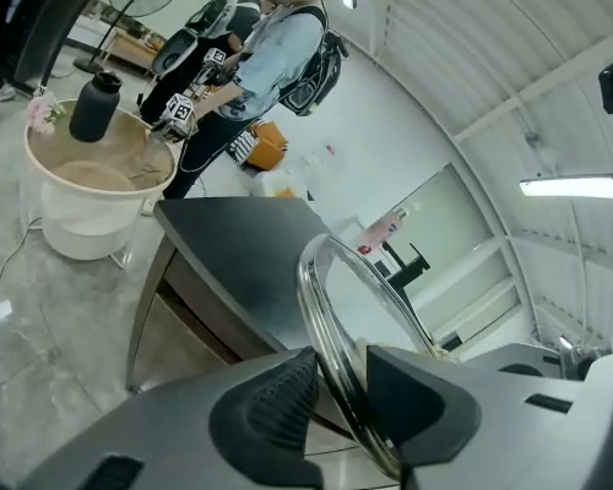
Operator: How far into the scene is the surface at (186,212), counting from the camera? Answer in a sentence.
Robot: The camera's distance to the surface at (186,212) comes out to 0.17m.
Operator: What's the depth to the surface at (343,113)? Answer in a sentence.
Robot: The surface at (343,113) lies at roughly 2.52m from the camera.
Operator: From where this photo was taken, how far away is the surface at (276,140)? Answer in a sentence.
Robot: The surface at (276,140) is at a depth of 2.72m.
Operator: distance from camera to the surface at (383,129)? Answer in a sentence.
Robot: From the lens, the surface at (383,129) is about 2.43m away.
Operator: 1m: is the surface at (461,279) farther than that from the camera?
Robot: Yep.
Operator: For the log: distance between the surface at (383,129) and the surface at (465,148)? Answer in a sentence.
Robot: A string stretched from the surface at (383,129) to the surface at (465,148) would measure 1.29m.
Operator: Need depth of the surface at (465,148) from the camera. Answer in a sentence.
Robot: The picture puts the surface at (465,148) at a depth of 1.98m.
